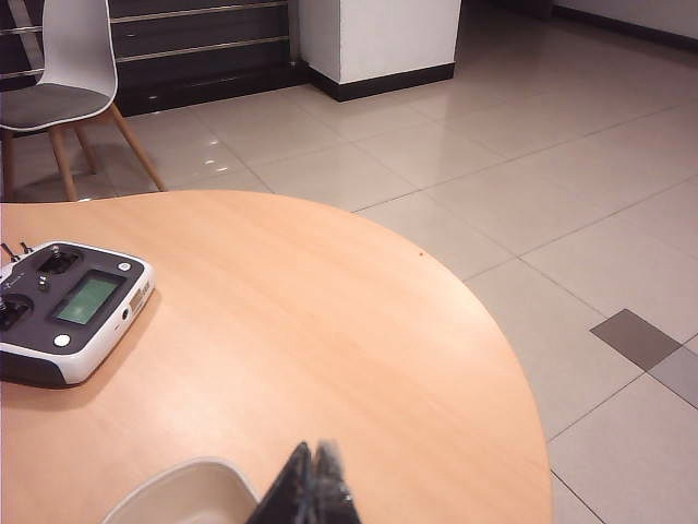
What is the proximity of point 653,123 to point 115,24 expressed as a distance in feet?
10.643

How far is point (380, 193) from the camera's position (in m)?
2.351

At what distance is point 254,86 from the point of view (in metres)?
3.365

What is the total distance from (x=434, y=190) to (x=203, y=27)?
1.864m

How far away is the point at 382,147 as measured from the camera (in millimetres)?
2754

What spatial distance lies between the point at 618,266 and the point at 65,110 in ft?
7.091

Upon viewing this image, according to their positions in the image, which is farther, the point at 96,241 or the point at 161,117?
the point at 161,117

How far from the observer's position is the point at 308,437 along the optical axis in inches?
18.20

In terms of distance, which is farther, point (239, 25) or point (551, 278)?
point (239, 25)

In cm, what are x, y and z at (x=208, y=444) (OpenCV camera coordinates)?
(-13.3, 16.8, 45.4)

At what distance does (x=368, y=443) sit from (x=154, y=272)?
33.2 cm

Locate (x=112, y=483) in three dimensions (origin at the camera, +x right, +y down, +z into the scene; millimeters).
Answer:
(-206, 189, 424)

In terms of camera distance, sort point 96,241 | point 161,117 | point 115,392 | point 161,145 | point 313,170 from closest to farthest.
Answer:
point 115,392 < point 96,241 < point 313,170 < point 161,145 < point 161,117

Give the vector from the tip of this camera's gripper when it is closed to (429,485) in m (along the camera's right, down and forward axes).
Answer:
(0.072, 0.156, 0.333)

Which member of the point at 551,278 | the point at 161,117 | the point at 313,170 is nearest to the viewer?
the point at 551,278

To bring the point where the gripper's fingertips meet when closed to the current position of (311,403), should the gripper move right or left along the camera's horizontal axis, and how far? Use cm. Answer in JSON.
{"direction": "left", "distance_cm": 3.5}

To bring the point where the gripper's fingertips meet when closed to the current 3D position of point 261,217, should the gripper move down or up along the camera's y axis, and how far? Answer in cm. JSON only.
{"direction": "up", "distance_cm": 10.2}

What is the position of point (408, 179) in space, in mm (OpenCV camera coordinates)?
(265, -403, 2473)

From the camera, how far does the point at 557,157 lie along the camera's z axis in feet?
8.780

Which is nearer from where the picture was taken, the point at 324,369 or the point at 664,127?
the point at 324,369

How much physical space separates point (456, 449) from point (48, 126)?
186.4 centimetres

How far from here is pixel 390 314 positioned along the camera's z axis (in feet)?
1.941

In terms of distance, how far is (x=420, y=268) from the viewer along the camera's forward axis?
2.175ft

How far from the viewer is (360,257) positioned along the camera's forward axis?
0.680 metres

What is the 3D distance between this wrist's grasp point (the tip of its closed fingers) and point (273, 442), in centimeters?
39.0

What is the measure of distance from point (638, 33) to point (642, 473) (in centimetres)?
448.9

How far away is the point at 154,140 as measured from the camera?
276.1 centimetres
